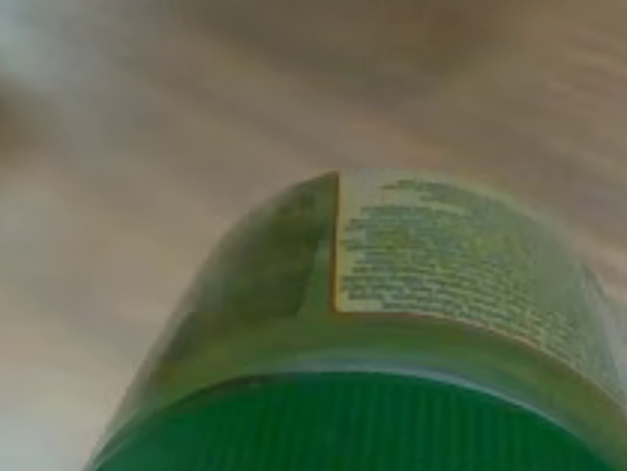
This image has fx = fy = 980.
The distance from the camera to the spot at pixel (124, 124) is 24.4cm.
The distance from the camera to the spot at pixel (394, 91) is 21.4cm.
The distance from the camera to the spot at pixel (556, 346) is 10.3cm.
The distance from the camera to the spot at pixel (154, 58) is 23.5cm.
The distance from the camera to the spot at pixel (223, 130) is 23.4cm.
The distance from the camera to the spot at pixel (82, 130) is 25.0cm.
